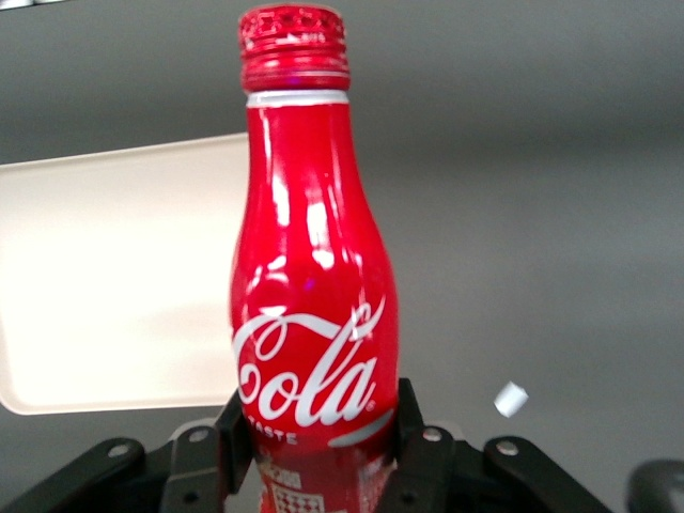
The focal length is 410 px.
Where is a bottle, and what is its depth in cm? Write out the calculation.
Pixel: (314, 321)
Edges: (234, 258), (388, 258)
Apparent size = 388 − 234 = 154 px
Actual size ≈ 4.0 cm
Depth = focal length × actual size ÷ apparent size = 410 × 4.0 ÷ 154 = 10.6 cm
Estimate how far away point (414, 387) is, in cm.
40.5
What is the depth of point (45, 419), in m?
0.447
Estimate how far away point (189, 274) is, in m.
0.422
